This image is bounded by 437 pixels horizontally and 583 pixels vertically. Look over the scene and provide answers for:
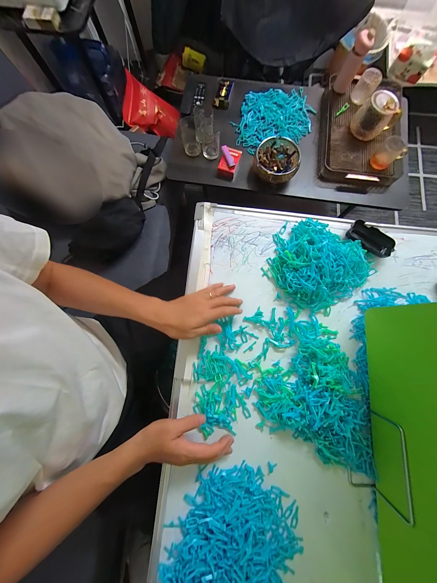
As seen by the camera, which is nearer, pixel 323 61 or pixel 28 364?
pixel 28 364

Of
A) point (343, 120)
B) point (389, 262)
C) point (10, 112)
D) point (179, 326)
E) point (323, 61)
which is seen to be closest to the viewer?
point (179, 326)

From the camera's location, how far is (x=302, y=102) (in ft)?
2.22

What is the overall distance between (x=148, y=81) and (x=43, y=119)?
39.32 inches

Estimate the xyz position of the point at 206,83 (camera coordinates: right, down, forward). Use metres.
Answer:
(-0.043, -0.766, 0.716)

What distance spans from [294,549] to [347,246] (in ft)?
2.00

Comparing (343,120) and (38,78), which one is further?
(38,78)

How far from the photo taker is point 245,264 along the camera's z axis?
0.47m

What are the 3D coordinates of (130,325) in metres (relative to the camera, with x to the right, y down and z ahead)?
(-0.258, 0.099, 0.567)

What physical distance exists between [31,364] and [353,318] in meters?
0.60

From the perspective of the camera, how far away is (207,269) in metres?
0.46

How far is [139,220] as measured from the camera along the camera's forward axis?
657 millimetres

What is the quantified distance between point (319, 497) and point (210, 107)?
103.4 cm

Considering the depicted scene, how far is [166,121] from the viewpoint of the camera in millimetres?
1036

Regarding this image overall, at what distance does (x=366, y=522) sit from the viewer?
37.7cm

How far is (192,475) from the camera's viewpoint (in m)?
0.38

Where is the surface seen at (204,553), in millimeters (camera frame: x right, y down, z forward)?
(-25, 462, 343)

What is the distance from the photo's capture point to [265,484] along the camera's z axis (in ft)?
1.26

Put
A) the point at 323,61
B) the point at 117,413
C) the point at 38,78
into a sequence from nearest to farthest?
1. the point at 117,413
2. the point at 38,78
3. the point at 323,61

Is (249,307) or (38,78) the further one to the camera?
(38,78)

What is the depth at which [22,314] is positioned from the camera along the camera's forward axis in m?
0.27

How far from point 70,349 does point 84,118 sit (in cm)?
71.2

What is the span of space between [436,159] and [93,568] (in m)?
2.54
